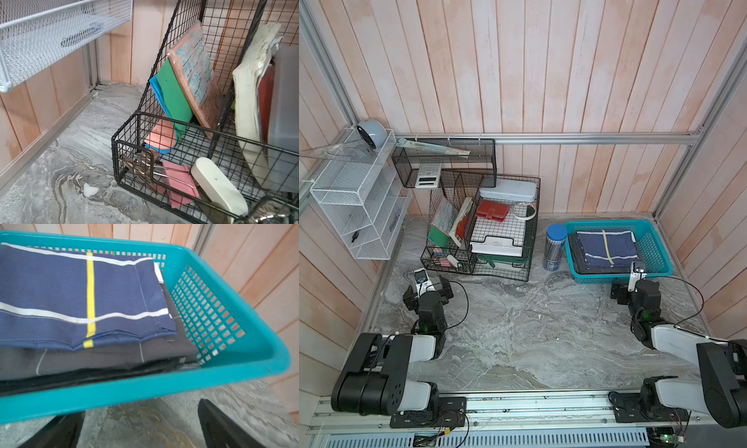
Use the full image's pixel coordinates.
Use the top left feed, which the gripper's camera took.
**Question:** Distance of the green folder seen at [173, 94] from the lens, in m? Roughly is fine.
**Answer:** 0.28 meters

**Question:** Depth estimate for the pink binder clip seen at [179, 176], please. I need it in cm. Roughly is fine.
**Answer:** 23 centimeters

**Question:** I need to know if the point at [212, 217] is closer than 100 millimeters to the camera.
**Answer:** No

